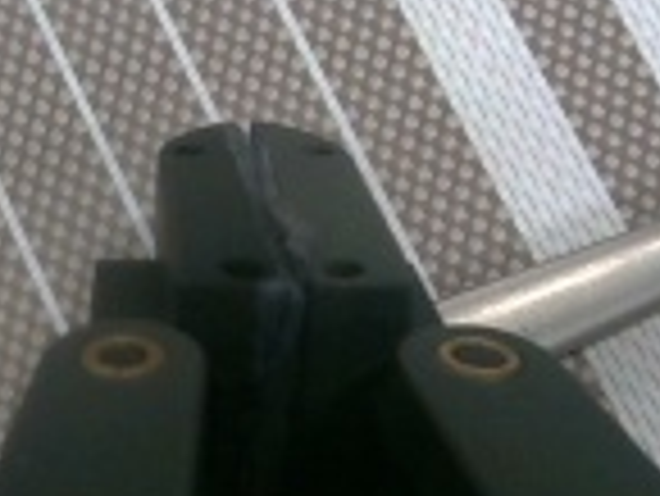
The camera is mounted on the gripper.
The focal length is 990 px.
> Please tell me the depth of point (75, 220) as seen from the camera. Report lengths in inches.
4.1 inches.
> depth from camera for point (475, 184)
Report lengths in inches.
4.4 inches.
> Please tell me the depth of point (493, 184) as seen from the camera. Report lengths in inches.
4.4 inches.
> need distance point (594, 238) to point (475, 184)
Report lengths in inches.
0.6 inches.
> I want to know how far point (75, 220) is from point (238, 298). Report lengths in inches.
1.3 inches.
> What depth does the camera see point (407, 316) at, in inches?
3.2 inches.
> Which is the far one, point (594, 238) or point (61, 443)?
Point (594, 238).
